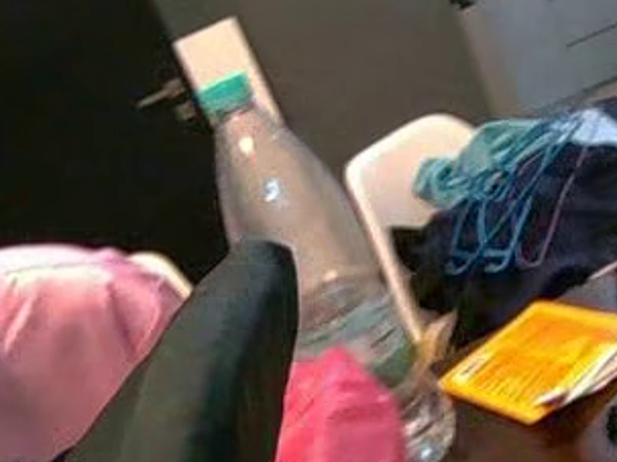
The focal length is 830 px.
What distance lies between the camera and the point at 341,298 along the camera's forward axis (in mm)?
528

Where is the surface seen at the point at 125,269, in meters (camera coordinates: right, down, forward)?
(-0.177, 0.036, 0.851)

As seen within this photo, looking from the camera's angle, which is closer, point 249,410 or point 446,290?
point 249,410

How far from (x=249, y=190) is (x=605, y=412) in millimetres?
254

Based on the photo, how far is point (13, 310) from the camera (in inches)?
31.60

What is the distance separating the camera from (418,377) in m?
0.549

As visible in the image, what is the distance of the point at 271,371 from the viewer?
0.091 metres

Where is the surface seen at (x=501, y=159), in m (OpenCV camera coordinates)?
(0.291, -0.107, 1.235)

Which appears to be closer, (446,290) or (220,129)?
(220,129)

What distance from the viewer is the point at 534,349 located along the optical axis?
59.7 centimetres

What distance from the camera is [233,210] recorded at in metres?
0.527

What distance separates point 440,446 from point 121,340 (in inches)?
15.38

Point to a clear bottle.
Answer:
[312, 269]

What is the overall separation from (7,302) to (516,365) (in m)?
0.470

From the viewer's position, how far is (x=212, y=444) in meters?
0.072

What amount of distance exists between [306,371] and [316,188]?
0.134 metres

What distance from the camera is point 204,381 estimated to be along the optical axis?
0.076 m
